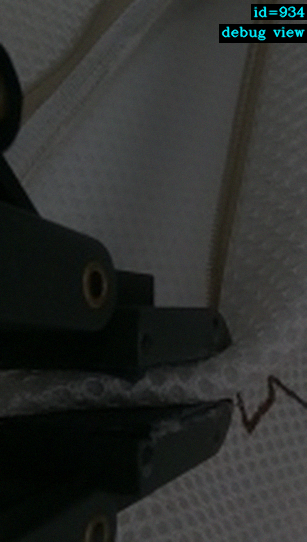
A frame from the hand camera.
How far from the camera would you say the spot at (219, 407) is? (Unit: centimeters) Close to 9.4 centimetres.
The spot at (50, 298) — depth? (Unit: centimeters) 6.4 centimetres.
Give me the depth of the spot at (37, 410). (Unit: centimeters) Close to 8.7 centimetres.
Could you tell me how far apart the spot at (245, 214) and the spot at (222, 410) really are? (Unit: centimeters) 4.1 centimetres
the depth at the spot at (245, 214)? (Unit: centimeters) 11.5 centimetres or so.
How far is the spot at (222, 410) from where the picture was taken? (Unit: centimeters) About 9.5 centimetres.
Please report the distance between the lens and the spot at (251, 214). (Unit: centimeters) The spot at (251, 214) sits about 11.3 centimetres away.
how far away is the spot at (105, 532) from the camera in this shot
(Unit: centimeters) That's 7.1 centimetres.
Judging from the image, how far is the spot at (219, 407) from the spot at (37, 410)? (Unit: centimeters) The distance is about 3.0 centimetres.
